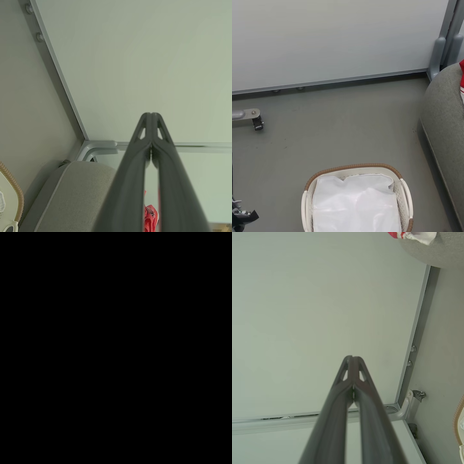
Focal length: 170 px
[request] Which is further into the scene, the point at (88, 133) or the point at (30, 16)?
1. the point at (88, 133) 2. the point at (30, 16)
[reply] 1.
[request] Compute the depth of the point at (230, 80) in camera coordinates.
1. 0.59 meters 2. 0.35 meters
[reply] 1.
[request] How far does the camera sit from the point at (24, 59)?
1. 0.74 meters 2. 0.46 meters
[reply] 1.
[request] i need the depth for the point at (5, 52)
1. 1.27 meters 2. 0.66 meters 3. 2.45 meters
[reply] 2.
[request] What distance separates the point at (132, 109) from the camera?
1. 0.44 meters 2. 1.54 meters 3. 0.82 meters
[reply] 3.
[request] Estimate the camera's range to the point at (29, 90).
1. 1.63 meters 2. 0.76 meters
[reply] 2.
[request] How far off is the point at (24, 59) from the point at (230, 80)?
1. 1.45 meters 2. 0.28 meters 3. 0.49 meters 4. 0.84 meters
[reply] 4.
